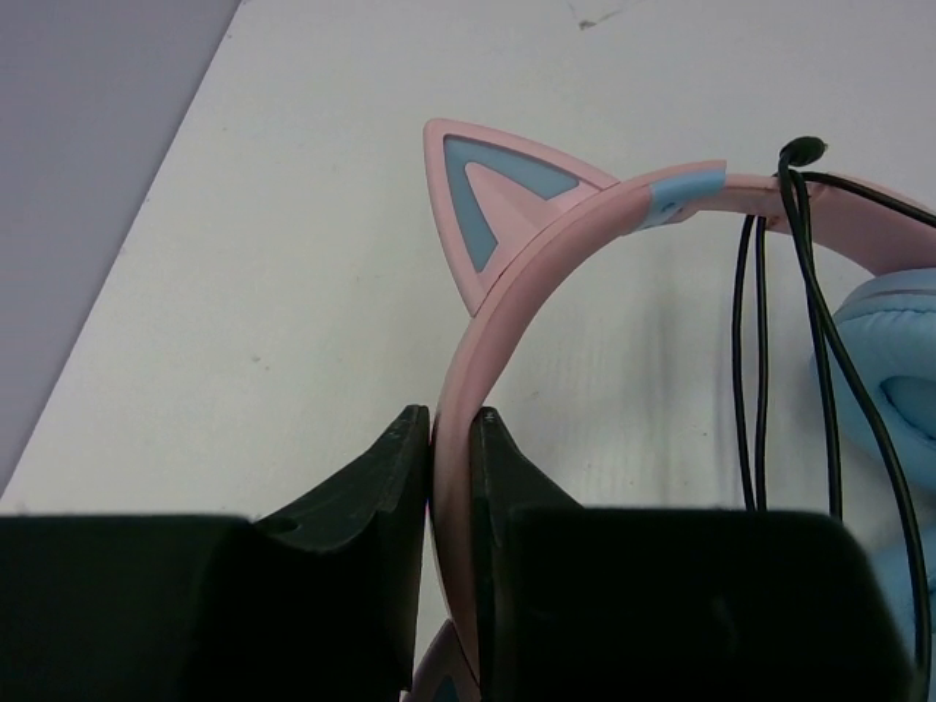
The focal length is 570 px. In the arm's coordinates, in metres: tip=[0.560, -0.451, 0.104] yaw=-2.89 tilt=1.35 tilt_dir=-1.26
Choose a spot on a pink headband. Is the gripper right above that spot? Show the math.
Pink headband: pixel (585, 242)
Where the gripper would land: (507, 494)
Offset right in the image ~ 0.040 m
Offset up in the image ~ 0.038 m
Image right, in the arm's axes = (cos(yaw), sin(yaw)) = (cos(-2.89), sin(-2.89)) = (-0.969, -0.249)
Image up, in the arm's axes = (-sin(yaw), cos(yaw)) = (0.249, -0.969)
Move = offset right * image right + offset up * image up = 0.040 * (-0.969, -0.249) + 0.038 * (0.249, -0.969) = (-0.029, -0.047) m
Target = tip + move = (0.560, -0.451) + (-0.029, -0.047) = (0.531, -0.498) m
Distance to move = sqrt((-0.029)**2 + (-0.047)**2) = 0.055 m
Lined up (within 0.02 m)? 0.055 >= 0.02, so no
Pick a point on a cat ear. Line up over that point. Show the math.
Cat ear: pixel (497, 192)
Where the gripper would land: (507, 494)
Offset right in the image ~ 0.020 m
Offset up in the image ~ 0.050 m
Image right, in the arm's axes = (cos(yaw), sin(yaw)) = (cos(-2.89), sin(-2.89)) = (-0.969, -0.249)
Image up, in the arm's axes = (-sin(yaw), cos(yaw)) = (0.249, -0.969)
Move = offset right * image right + offset up * image up = 0.020 * (-0.969, -0.249) + 0.050 * (0.249, -0.969) = (-0.007, -0.053) m
Target = tip + move = (0.560, -0.451) + (-0.007, -0.053) = (0.553, -0.504) m
Distance to move = sqrt((-0.007)**2 + (-0.053)**2) = 0.053 m
Lined up already (within 0.02 m)? 0.053 >= 0.02, so no
